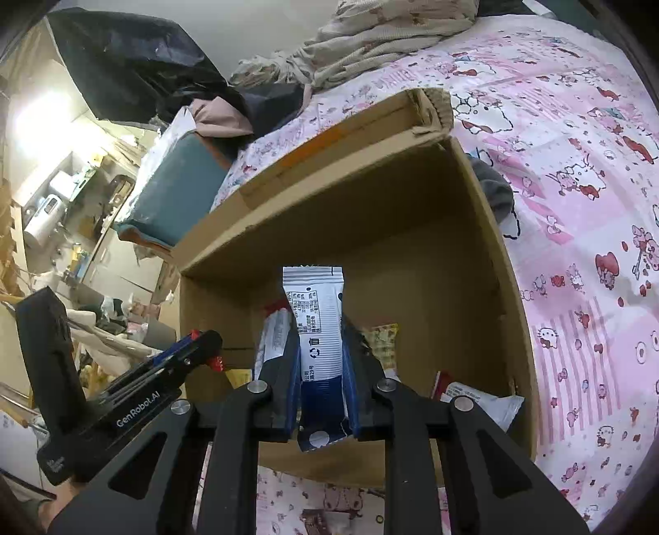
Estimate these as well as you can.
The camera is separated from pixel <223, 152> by 0.808 meters.
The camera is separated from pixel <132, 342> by 1.254 meters.
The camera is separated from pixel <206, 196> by 0.682 meters.
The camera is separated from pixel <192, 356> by 0.161 meters.
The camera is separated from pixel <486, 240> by 0.122 meters.
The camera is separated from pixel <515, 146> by 0.205 meters.
